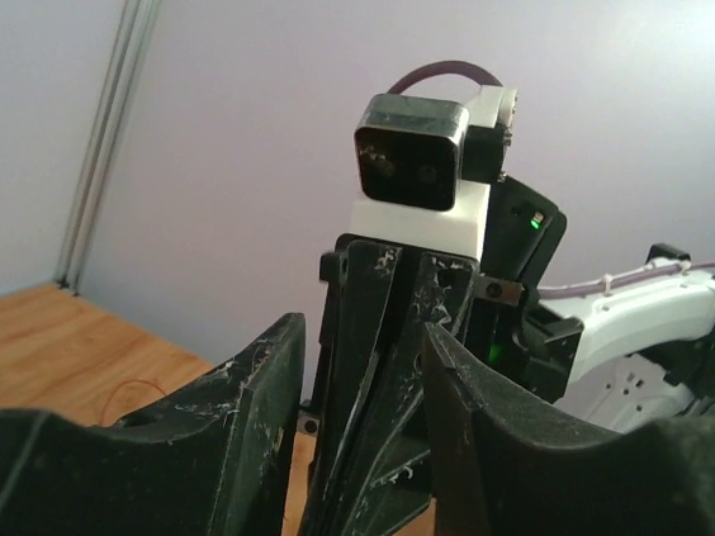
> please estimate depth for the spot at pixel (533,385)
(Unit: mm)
It's roughly 299mm from the lens.
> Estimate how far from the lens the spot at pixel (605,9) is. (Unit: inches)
It's 26.0in away.
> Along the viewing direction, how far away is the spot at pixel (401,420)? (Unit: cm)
I'd say 16.7cm.
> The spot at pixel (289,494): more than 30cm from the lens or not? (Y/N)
Y
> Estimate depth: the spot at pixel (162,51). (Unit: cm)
It's roughly 79.2cm from the lens.
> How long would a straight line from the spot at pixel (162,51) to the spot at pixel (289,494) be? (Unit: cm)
Roughly 69.3cm.
